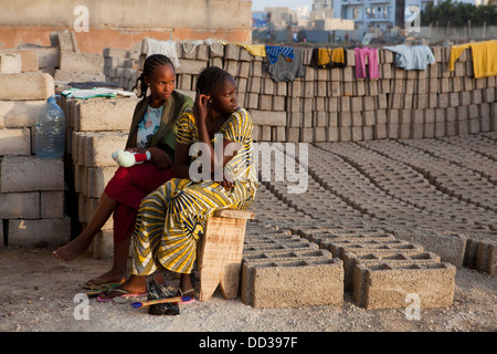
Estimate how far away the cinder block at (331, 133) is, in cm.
1209.4
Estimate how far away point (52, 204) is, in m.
6.04
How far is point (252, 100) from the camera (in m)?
11.73
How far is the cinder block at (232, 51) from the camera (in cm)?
1132.8
